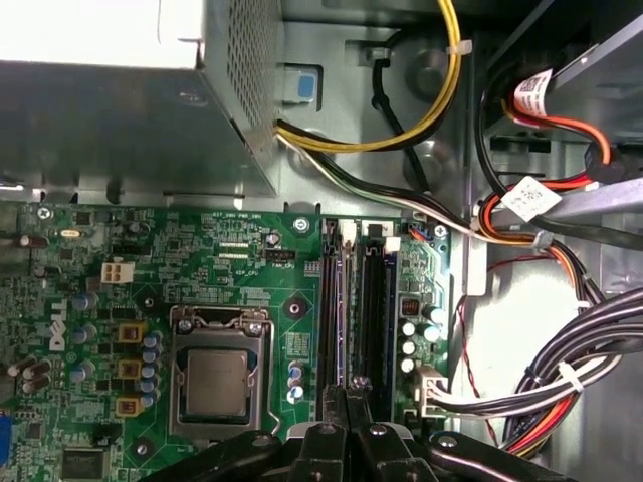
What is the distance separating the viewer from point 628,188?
106 mm

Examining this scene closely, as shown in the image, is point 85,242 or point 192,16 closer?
point 192,16

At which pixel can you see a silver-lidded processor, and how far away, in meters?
(216, 386), 0.198 meters

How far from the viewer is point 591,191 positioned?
0.397 ft

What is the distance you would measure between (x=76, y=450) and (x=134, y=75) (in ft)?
0.683

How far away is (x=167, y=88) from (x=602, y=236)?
15.2 cm

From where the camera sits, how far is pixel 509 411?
0.159 m

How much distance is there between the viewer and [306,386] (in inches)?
8.07

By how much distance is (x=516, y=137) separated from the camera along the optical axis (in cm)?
21.5

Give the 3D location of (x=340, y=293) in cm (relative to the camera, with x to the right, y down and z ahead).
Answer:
(1.0, 2.4, 20.0)

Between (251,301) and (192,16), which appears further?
(251,301)

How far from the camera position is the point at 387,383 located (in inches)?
7.60

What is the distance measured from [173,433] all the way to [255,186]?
130 mm

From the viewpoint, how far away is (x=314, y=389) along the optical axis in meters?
0.200

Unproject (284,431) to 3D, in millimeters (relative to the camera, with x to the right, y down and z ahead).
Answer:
(-18, 95, 203)

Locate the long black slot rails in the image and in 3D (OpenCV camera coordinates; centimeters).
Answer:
[374, 312], at (2.6, 3.3, 19.6)

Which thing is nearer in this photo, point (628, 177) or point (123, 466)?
point (628, 177)

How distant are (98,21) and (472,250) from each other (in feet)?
0.640

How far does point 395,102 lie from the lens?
0.221 meters
